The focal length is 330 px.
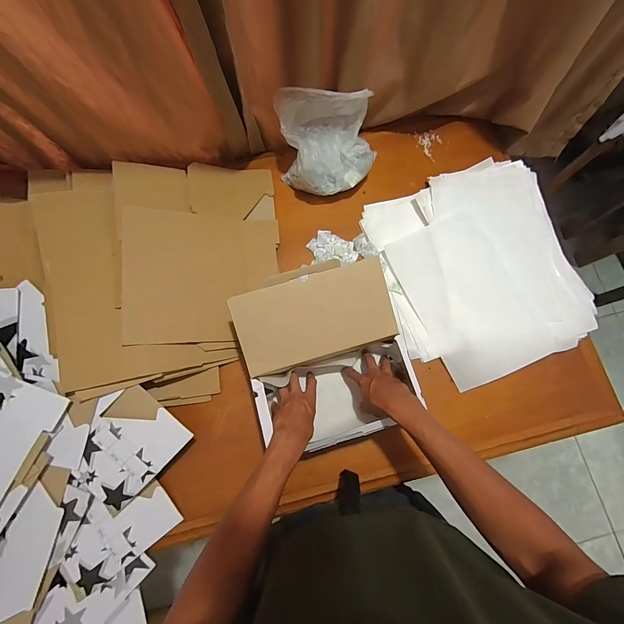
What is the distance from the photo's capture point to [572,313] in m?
0.67

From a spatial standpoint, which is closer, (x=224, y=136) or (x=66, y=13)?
(x=66, y=13)

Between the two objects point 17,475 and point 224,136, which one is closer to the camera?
point 17,475

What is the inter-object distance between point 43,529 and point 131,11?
0.81m

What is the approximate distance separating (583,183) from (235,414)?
75.36 inches

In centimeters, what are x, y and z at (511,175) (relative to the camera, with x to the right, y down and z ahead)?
(46.5, -31.8, 75.9)

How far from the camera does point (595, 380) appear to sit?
658 millimetres

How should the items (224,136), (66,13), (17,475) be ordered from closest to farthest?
(66,13) < (17,475) < (224,136)

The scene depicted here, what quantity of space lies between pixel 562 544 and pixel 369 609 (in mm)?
231

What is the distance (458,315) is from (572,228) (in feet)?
4.58

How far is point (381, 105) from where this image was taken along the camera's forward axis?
75.3 centimetres

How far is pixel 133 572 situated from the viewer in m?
0.60

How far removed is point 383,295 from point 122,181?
0.56 meters

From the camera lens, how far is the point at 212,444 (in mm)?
658

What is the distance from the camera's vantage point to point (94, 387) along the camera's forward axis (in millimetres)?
578

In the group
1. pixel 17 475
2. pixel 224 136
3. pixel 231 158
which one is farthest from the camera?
pixel 231 158

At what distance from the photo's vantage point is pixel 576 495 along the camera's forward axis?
1.32 m

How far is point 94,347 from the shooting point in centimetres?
57.9

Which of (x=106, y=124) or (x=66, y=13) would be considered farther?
(x=106, y=124)

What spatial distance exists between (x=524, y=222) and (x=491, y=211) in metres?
0.07

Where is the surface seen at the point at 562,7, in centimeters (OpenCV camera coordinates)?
(38.7, -47.0, 50.4)

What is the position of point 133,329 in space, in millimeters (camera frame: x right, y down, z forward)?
(-329, 33, 601)

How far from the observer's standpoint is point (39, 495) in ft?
1.82
